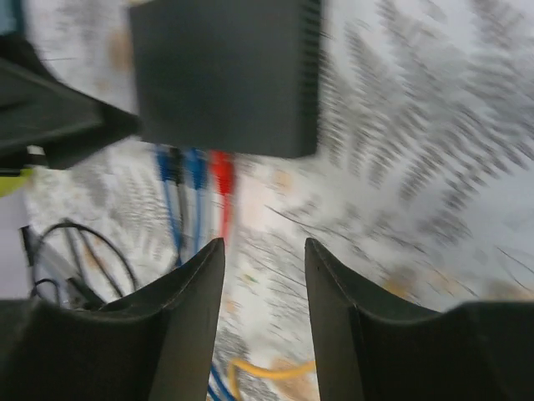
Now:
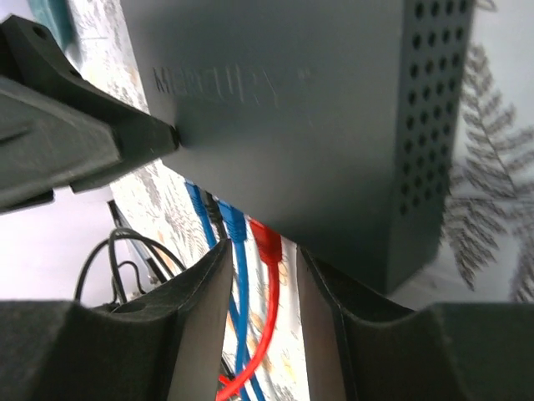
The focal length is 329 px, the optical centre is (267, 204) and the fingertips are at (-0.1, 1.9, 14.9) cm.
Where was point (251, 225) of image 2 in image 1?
[212, 167]
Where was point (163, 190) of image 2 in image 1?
[113, 186]
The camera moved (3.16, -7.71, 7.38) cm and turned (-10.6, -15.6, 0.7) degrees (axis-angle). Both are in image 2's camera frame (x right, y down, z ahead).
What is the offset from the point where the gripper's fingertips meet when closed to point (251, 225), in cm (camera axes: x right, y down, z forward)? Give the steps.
In image 1: (212, 167)
Lens distortion: small
With the camera's turn undone = (212, 167) rotated by (10.6, 15.6, -0.7) degrees = (301, 104)
Disparity in y = 104 - 225 = -121 px
Pixels from centre = 104 - 204 = -100 px
Depth = (focal length · move down - pixels from centre · move ahead) / disparity = (329 · (-7.71) - (-100) · 7.38) / (-121) = (-2536.59 - (-738)) / (-121) = -1798.59 / (-121) = 14.9 cm
Right of the camera = (x - centre x) · depth / focal length = (251 - 267) · 14.9 / 329 = -0.7 cm
Down from the camera = (y - centre y) · depth / focal length = (225 - 204) · 14.9 / 329 = 1.0 cm
Offset = (right, down, depth) - fingertips = (-0.7, 1.0, 14.9) - (-0.1, 1.9, 14.9) = (-0.6, -0.9, 0.0) cm
Between the fingers? maybe
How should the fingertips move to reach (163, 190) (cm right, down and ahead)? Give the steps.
In image 1: (113, 186)
Lens distortion: small
With the camera's turn undone = (113, 186) rotated by (10.6, 15.6, -0.7) degrees = (209, 129)
Disparity in y = 129 - 190 = -61 px
Pixels from centre = 129 - 204 = -75 px
Depth = (focal length · move down - pixels from centre · move ahead) / disparity = (329 · (-7.71) - (-75) · 7.38) / (-61) = (-2536.59 - (-553.5)) / (-61) = -1983.09 / (-61) = 32.5 cm
Right of the camera = (x - centre x) · depth / focal length = (163 - 267) · 32.5 / 329 = -10.3 cm
Down from the camera = (y - centre y) · depth / focal length = (190 - 204) · 32.5 / 329 = -1.4 cm
Offset = (right, down, depth) - fingertips = (-10.3, -1.4, 32.5) - (-0.1, 1.9, 14.9) = (-10.2, -3.3, 17.6) cm
Between the fingers? no
